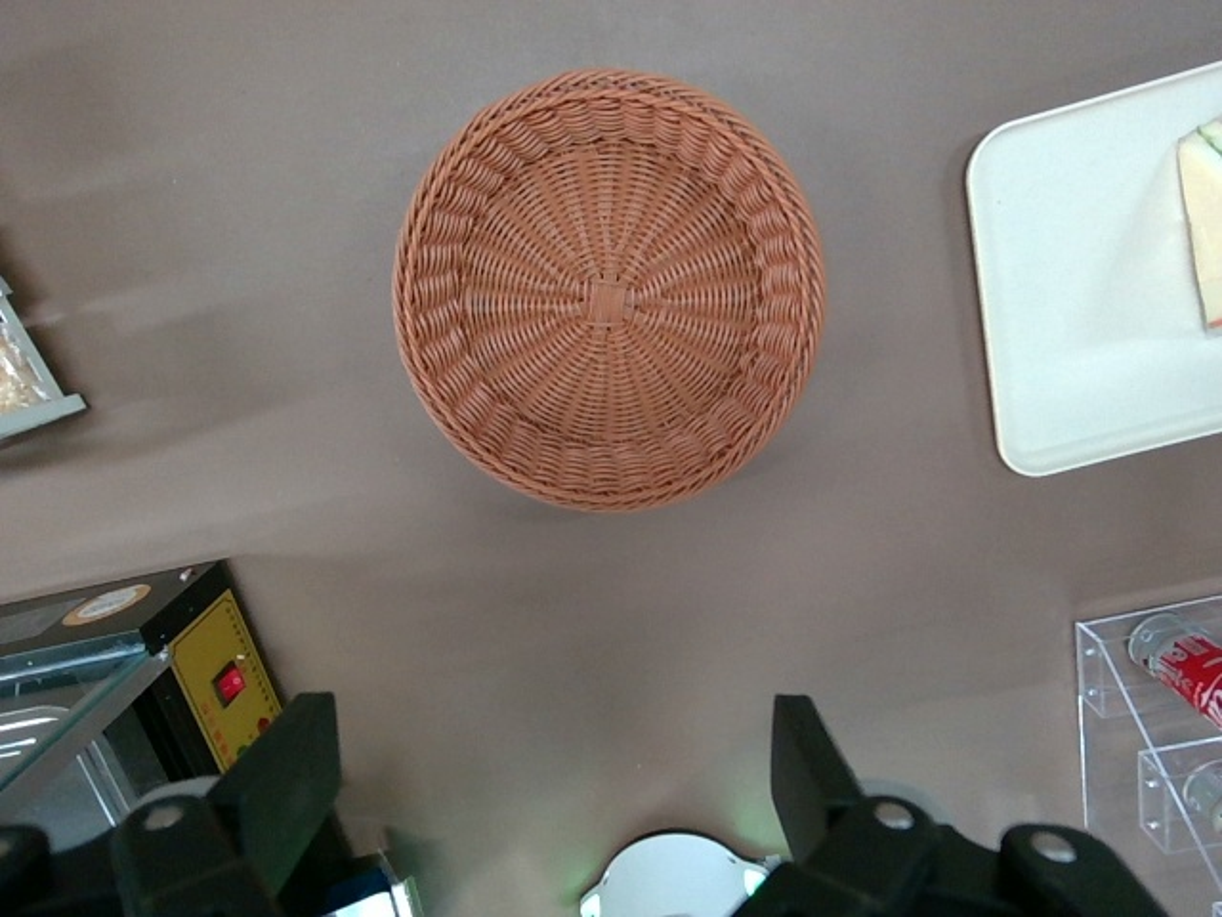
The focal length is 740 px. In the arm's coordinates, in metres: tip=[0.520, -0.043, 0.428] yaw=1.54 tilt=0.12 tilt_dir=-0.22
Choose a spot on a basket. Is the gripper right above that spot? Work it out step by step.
Basket: at (608, 266)
Going straight down, the gripper lands at: (608, 384)
Gap right in the image ≈ 0.000 m
Gap up in the image ≈ 0.086 m
Image right, in the arm's axes = (cos(yaw), sin(yaw)) = (cos(1.54), sin(1.54)) = (0.031, 1.000)
Image up, in the arm's axes = (-sin(yaw), cos(yaw)) = (-1.000, 0.031)
Move = gap right · image right + gap up · image up = 0.000 · (0.031, 1.000) + 0.086 · (-1.000, 0.031) = (-0.086, 0.003) m
New position = tip + move = (0.520, -0.043) + (-0.086, 0.003) = (0.434, -0.040) m
Length of the move = √((-0.086)² + 0.003²) = 0.086 m
Lined up (within 0.02 m)? 0.086 ≥ 0.02, so no
